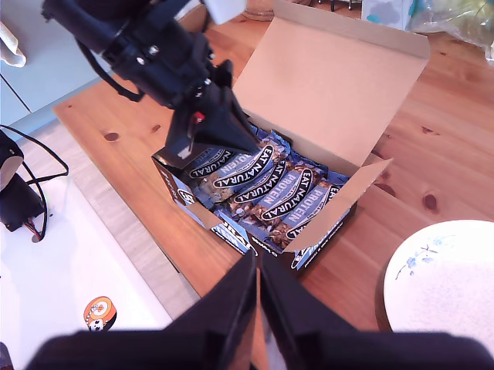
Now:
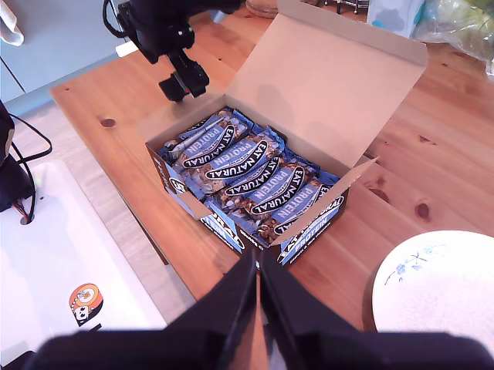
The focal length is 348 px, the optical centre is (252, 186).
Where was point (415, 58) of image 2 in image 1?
[416, 52]
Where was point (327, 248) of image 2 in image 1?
[338, 248]
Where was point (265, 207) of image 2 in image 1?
[275, 212]
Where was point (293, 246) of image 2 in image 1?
[307, 249]
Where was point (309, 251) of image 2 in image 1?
[322, 253]
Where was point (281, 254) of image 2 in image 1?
[295, 259]
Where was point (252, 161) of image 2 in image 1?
[259, 167]
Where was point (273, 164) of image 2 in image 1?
[280, 168]
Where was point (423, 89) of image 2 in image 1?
[422, 79]
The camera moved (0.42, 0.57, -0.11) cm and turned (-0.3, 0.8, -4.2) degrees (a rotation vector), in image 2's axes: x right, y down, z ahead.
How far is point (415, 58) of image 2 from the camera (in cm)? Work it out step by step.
In image 1: (416, 52)
Lens distortion: small
Without the rotation = (416, 52) rotated by (0.3, -0.8, 4.2) degrees = (420, 63)
Disparity in x = 420 - 415 = 5 px, too small to triangulate
Depth by eye ≈ 39.3 cm
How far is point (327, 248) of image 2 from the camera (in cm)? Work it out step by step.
In image 1: (338, 248)
Lens distortion: small
Without the rotation = (338, 248) rotated by (0.3, -0.8, 4.2) degrees = (328, 252)
Disparity in y = 252 - 248 = 4 px, too small to triangulate
Depth by eye ≈ 43.4 cm
